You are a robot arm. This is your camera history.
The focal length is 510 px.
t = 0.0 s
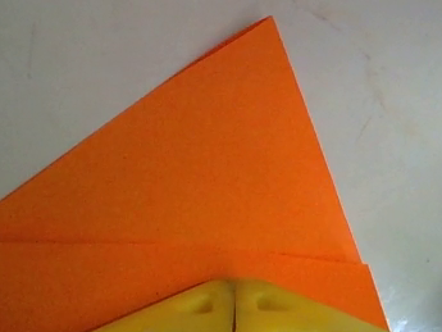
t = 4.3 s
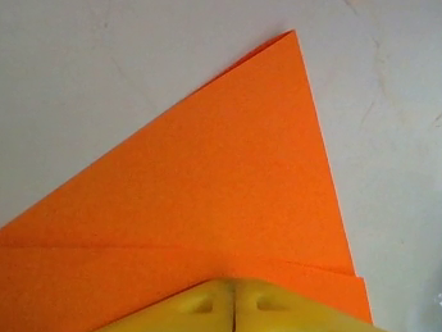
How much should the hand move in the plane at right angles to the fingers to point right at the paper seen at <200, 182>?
6 millimetres left; 25 millimetres up

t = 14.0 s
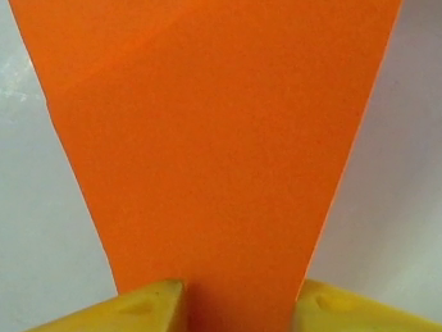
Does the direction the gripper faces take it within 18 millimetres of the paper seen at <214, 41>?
No

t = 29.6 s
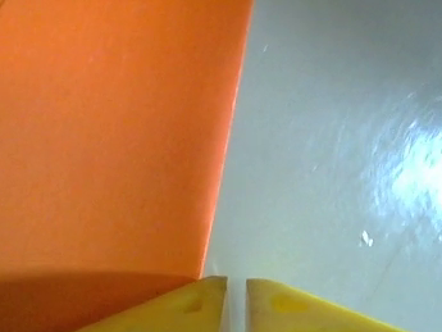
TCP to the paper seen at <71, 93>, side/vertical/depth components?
24 millimetres left; 44 millimetres up; 3 millimetres back

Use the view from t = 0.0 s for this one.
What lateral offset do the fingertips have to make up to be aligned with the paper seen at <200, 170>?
6 millimetres left

